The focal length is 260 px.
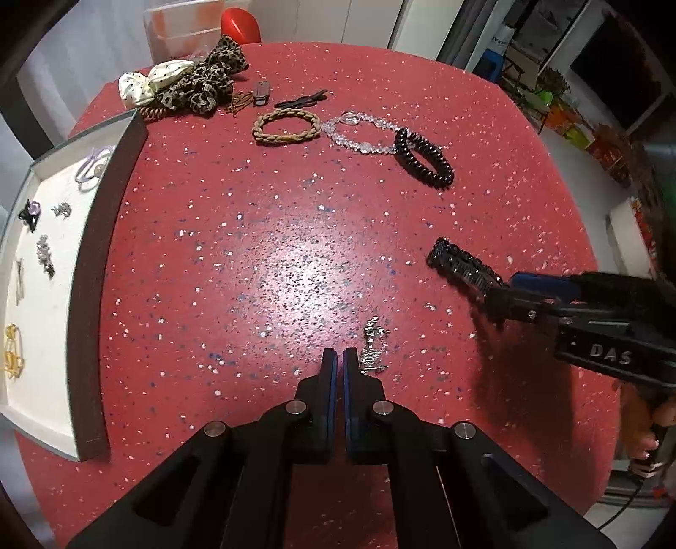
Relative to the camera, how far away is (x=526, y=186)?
0.234m

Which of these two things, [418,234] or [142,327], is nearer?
[142,327]

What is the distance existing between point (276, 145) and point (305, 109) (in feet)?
0.202

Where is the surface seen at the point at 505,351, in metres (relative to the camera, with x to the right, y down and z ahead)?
(0.127, 0.049, 0.168)

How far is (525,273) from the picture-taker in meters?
0.164

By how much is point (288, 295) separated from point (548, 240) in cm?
27.1

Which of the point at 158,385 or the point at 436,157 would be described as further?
the point at 436,157

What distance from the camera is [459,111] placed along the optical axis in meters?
0.257

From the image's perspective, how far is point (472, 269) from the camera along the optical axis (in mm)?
164

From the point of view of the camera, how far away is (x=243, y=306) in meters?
0.149

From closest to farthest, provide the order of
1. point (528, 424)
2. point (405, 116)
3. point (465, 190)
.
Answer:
point (528, 424)
point (465, 190)
point (405, 116)

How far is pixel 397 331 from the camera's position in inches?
6.29

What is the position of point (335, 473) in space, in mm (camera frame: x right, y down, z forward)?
(-3, 111, 128)

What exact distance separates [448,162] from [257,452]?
0.240 meters

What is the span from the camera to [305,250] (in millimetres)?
165

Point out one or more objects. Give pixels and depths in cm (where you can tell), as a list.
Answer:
- clear bead bracelet (359, 135)
- white tray (97, 275)
- clip (461, 264): 16.6 cm
- red speckled table (254, 254): 16.0 cm
- tan braided bracelet (286, 127)
- black coil bracelet (425, 158)

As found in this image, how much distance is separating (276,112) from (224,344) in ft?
0.654

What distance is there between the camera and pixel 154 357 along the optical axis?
130 millimetres
